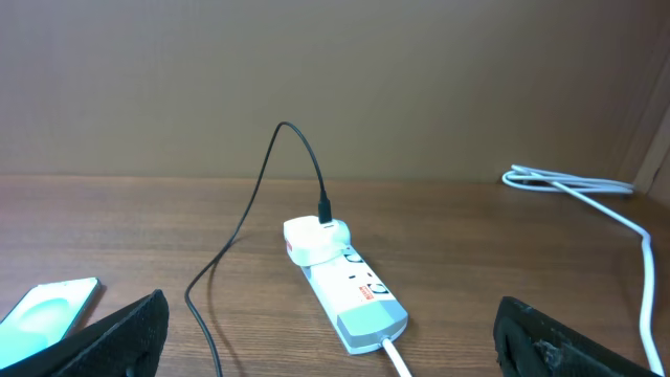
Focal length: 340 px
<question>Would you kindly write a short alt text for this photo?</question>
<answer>A gripper's view of a white power strip with a charger and black cable plugged in, beside a coiled white cord.</answer>
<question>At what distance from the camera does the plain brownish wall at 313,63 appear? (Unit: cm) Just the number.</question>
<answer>56.1</answer>
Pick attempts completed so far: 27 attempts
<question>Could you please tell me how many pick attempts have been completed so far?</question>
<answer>27 attempts</answer>
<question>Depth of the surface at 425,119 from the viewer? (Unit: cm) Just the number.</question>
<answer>59.9</answer>
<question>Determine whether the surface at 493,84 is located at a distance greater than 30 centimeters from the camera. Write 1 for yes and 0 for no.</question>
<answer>1</answer>
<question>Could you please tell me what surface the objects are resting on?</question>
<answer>A brown wood-grain surface</answer>
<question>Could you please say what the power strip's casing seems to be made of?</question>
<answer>Plastic</answer>
